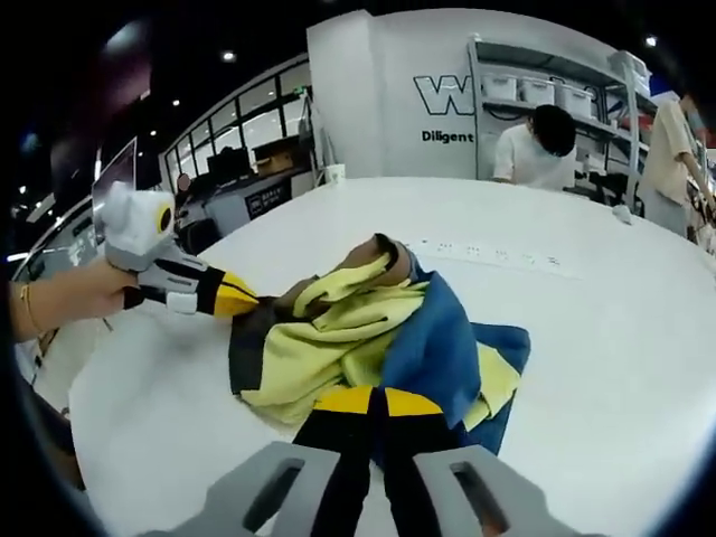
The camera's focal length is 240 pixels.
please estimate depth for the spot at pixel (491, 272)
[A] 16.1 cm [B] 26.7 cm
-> [B] 26.7 cm
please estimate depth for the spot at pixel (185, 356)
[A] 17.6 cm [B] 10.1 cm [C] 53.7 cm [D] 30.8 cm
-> [A] 17.6 cm
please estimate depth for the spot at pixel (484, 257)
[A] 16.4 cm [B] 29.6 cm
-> [B] 29.6 cm
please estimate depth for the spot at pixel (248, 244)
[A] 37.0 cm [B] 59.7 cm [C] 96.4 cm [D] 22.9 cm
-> [A] 37.0 cm
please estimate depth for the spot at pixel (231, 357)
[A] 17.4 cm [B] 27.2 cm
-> [A] 17.4 cm
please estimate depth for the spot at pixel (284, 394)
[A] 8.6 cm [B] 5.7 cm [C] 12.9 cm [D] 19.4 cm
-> [C] 12.9 cm
